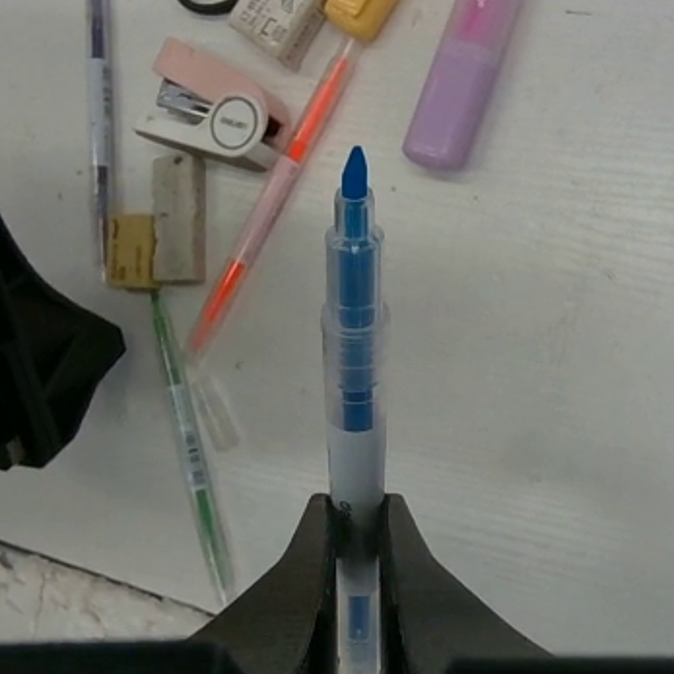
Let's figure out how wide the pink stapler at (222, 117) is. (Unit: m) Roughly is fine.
about 0.04 m

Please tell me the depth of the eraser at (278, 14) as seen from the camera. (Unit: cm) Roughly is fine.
about 30 cm

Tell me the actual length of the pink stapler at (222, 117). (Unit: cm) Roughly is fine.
about 6 cm

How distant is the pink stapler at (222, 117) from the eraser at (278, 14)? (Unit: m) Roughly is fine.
about 0.05 m

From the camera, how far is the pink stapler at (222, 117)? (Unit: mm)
about 303 mm

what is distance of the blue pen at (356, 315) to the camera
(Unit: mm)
about 112 mm

